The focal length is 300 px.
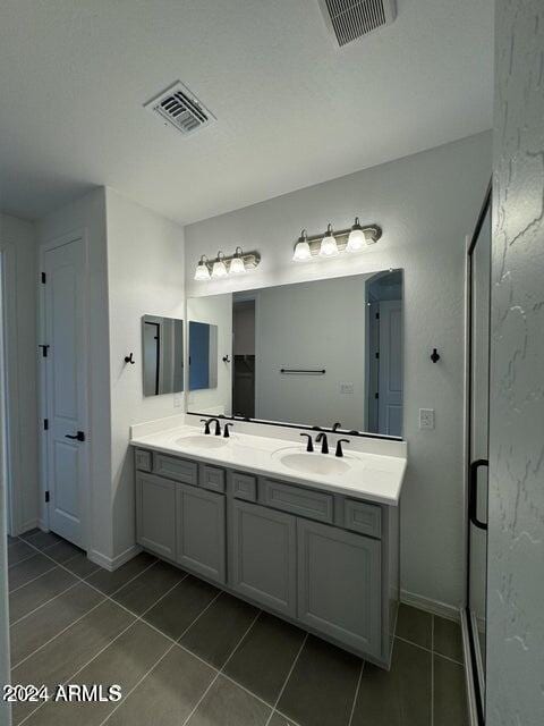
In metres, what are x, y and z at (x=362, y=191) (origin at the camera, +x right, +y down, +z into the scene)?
(0.56, -1.07, 1.90)

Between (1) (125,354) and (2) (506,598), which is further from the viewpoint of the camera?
(1) (125,354)

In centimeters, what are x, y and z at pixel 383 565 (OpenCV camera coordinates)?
(49, 89, 134)

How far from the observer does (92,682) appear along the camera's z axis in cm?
136

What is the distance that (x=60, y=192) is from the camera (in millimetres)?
2125

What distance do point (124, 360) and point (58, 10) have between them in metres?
1.67

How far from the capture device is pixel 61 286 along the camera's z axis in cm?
236

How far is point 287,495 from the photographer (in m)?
1.58

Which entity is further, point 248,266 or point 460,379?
point 248,266

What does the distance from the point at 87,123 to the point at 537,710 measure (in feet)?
7.43

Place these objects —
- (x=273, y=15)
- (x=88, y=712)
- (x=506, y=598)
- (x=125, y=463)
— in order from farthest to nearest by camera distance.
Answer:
(x=125, y=463)
(x=88, y=712)
(x=273, y=15)
(x=506, y=598)

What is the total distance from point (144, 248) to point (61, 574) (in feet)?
7.71

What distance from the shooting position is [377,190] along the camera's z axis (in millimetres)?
1849

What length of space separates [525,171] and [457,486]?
1.73 metres

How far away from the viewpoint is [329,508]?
146 cm

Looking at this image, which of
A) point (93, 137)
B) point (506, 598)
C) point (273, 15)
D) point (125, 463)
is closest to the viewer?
point (506, 598)

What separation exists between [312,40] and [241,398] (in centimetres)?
199

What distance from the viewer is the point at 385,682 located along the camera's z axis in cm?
135

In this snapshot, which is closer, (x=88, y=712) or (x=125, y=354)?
(x=88, y=712)

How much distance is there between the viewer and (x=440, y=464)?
1.69 m

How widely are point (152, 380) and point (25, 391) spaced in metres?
1.15

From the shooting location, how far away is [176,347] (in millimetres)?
2613

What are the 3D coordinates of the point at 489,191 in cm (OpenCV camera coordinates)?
(81, -64, 114)
